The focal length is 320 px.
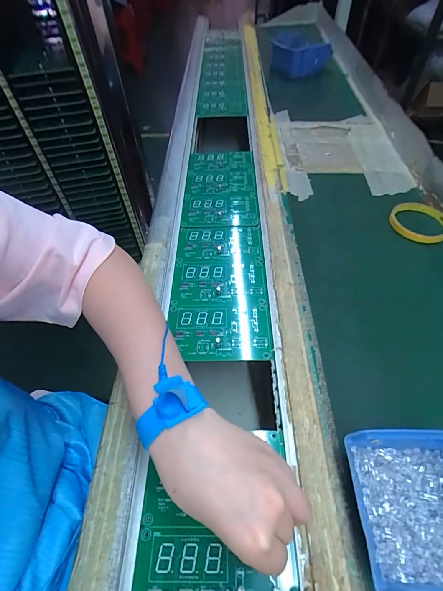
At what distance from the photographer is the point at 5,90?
65.0cm

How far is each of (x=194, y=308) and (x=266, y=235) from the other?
6.79 inches

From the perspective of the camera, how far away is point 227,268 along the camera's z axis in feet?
1.50

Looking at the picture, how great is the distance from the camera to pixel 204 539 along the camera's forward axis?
0.26 m

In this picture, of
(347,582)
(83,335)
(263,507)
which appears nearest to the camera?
(263,507)

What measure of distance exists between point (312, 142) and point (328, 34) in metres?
1.46

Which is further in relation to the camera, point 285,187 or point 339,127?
point 339,127

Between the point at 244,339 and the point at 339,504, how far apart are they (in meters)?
0.18

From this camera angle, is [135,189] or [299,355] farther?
[135,189]

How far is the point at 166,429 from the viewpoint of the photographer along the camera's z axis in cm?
22.1

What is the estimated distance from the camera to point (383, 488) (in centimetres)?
26.0

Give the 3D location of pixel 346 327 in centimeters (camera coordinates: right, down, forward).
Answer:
(14.4, 3.7, 36.8)

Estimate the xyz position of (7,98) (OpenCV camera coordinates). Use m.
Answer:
(-0.444, -0.409, 0.662)

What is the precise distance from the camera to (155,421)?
0.739 ft

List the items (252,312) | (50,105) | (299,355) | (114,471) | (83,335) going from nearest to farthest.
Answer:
(114,471) < (299,355) < (252,312) < (50,105) < (83,335)

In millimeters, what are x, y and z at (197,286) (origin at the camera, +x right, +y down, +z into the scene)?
(-33, -12, 436)

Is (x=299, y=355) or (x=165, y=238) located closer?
(x=299, y=355)

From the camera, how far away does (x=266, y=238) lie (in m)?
0.49

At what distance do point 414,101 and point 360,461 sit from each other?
2.73 meters

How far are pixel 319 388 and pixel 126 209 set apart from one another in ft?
2.64

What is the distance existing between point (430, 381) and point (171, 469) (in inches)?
11.69

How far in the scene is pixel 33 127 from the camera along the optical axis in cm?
72.0

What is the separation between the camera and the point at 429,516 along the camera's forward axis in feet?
0.82
